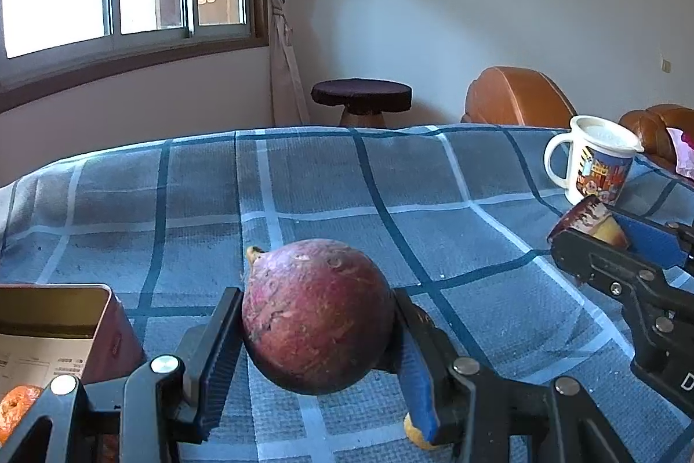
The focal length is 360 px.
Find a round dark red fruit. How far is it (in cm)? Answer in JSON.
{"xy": [319, 307], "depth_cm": 8.7}
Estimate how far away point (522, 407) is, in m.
0.062
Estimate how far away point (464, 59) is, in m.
2.164
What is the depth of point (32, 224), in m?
0.292
